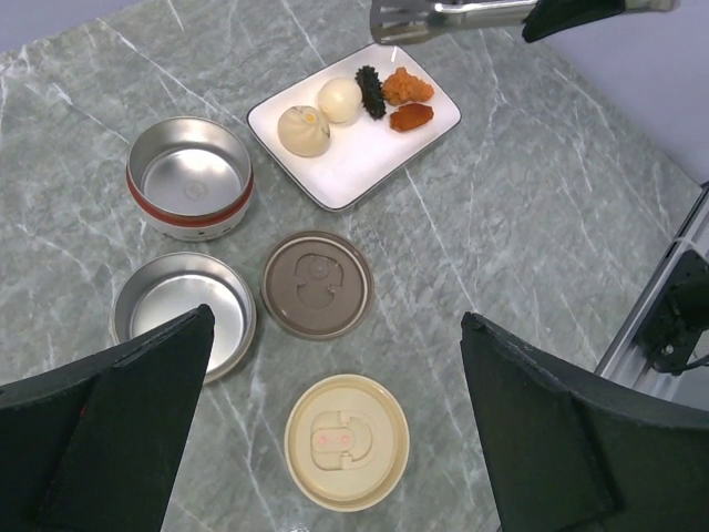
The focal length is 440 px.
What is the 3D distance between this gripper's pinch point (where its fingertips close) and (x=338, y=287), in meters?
0.30

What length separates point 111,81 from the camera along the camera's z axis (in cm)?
47.5

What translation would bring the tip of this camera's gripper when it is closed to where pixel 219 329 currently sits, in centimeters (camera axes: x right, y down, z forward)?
(-11.9, 3.9, 25.6)

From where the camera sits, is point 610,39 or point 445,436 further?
point 610,39

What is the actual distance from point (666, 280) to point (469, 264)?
0.994ft

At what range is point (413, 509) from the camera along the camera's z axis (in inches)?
15.92

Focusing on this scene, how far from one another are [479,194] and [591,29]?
0.40 metres

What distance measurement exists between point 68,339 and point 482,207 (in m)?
0.47

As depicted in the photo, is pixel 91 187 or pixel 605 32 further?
pixel 605 32

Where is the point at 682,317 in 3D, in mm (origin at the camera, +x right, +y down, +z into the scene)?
(432, 64, 561)

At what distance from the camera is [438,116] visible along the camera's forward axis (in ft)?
1.85

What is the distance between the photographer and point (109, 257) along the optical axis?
1.342ft

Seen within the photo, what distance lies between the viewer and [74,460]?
77mm

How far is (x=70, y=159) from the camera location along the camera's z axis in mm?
433

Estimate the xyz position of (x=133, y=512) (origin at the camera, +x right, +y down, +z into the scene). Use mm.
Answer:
(-50, 56, 98)

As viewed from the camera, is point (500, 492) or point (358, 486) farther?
point (358, 486)

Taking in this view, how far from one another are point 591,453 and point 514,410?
0.03m

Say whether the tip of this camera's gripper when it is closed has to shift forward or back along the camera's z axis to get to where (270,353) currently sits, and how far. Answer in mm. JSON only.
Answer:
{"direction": "forward", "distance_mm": 270}

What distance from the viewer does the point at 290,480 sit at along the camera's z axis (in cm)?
38.5

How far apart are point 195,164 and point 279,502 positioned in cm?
33.8

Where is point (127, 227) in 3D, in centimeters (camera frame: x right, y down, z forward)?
(-22.1, -4.0, 42.4)

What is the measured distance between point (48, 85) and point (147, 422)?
0.50 m

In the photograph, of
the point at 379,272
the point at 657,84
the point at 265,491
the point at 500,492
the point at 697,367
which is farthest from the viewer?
the point at 657,84

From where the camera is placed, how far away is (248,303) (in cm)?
39.3

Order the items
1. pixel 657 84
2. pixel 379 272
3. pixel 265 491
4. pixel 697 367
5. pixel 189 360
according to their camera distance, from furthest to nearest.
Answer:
pixel 657 84
pixel 697 367
pixel 379 272
pixel 265 491
pixel 189 360

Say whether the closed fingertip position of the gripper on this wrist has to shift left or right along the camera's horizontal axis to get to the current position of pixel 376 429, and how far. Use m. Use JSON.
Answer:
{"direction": "right", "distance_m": 0.028}

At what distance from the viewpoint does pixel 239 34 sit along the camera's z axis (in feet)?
1.79
